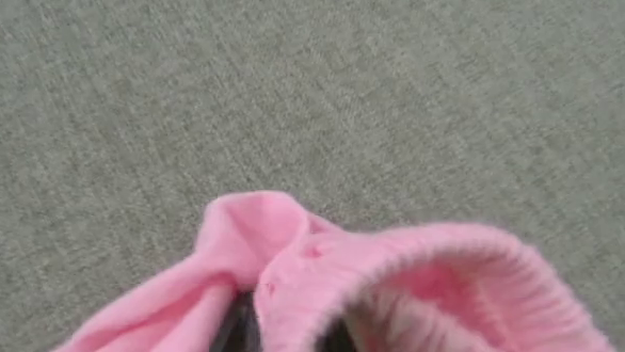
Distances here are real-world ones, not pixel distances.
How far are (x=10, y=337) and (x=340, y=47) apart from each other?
0.112 meters

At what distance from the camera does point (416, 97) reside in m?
0.151

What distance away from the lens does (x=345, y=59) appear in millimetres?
152

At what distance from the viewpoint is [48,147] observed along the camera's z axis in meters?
0.126

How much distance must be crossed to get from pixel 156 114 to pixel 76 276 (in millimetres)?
45

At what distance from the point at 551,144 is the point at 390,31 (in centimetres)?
5.6

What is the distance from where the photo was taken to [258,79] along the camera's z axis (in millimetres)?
144

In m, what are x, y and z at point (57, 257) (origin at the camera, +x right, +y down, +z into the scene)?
(-0.058, 0.018, 0.115)

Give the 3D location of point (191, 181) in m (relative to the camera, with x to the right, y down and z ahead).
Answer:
(-0.030, 0.002, 0.128)

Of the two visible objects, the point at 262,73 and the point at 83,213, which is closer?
the point at 83,213

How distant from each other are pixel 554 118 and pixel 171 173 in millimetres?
108

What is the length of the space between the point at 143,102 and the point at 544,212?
108 mm

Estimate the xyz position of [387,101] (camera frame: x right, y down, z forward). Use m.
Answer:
(0.020, -0.020, 0.148)

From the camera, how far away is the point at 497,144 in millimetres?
148

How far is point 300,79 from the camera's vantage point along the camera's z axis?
14.6cm

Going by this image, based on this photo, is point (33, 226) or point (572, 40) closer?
point (33, 226)

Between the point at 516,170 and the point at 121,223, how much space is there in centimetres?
10.4

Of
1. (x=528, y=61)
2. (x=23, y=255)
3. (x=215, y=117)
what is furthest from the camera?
(x=528, y=61)

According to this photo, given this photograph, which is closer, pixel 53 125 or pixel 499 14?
pixel 53 125

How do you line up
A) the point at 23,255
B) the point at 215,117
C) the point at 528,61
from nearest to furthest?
the point at 23,255 < the point at 215,117 < the point at 528,61

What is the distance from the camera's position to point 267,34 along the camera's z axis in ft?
0.497

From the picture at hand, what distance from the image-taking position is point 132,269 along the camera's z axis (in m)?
0.116

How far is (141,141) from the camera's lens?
0.131 metres
